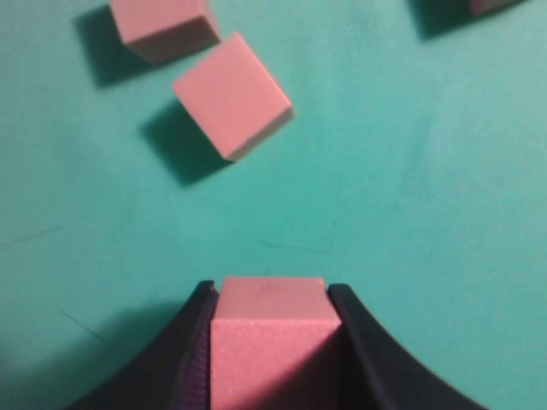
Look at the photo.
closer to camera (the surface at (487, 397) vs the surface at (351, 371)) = The surface at (351, 371).
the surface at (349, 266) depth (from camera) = 17.2 cm.
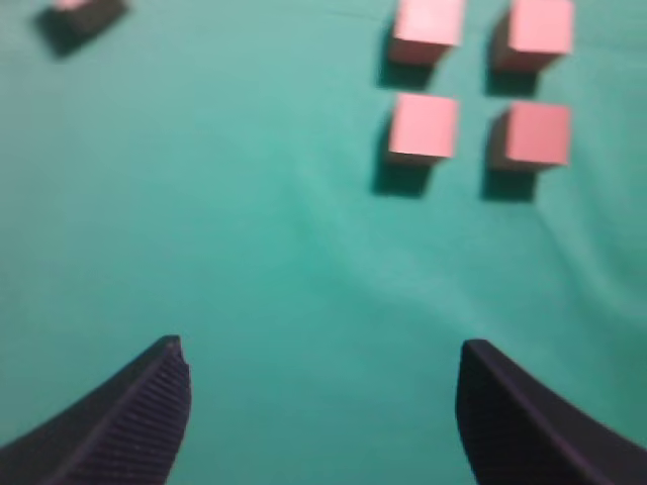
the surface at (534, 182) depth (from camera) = 28.3 cm.
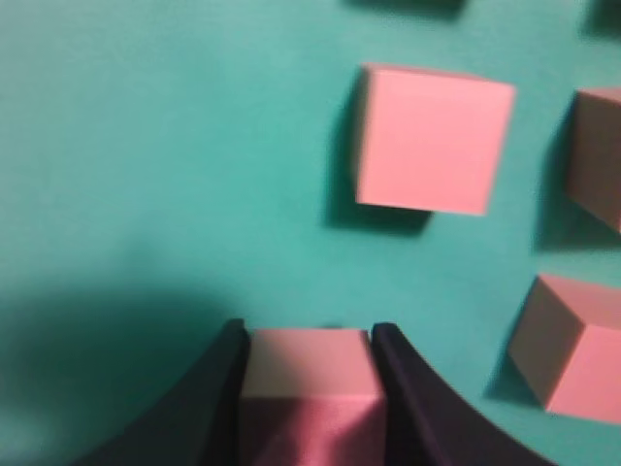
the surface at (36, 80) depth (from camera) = 13.7 cm.
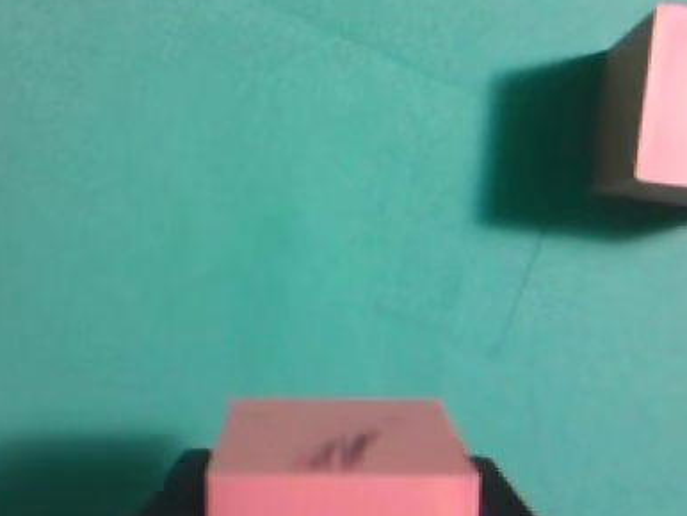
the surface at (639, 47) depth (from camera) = 15.8 cm.
